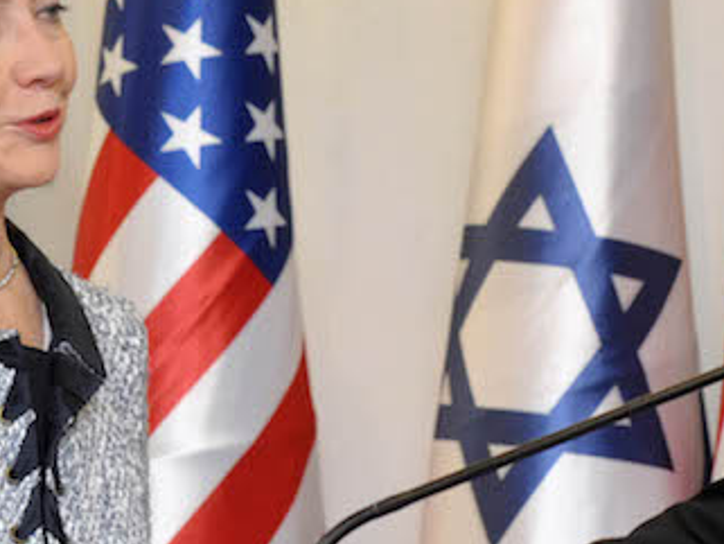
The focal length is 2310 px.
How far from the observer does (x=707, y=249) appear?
3.71 meters

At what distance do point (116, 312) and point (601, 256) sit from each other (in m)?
0.92

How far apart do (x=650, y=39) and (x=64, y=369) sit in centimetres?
129

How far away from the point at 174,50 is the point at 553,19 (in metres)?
0.60

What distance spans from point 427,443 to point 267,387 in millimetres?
446

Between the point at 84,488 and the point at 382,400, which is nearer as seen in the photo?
the point at 84,488

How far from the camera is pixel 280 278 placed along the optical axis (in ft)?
11.9

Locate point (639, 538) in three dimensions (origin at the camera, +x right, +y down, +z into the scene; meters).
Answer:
(0.28, 0.27, 2.35)

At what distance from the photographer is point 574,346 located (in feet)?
10.9

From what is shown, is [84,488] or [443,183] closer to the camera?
[84,488]

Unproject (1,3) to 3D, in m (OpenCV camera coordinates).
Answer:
(-0.38, -0.29, 2.51)

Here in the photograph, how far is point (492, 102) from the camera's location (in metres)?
3.45

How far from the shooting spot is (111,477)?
250cm

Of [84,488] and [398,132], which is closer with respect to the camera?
[84,488]

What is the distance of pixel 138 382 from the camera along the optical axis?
2.64 metres

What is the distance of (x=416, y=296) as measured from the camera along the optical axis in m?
3.96

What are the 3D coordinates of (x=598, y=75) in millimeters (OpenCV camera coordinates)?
(347, -289, 3382)

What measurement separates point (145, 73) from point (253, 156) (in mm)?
208

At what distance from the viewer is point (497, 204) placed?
341cm

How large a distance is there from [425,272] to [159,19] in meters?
0.67

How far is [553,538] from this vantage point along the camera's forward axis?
3.31 metres
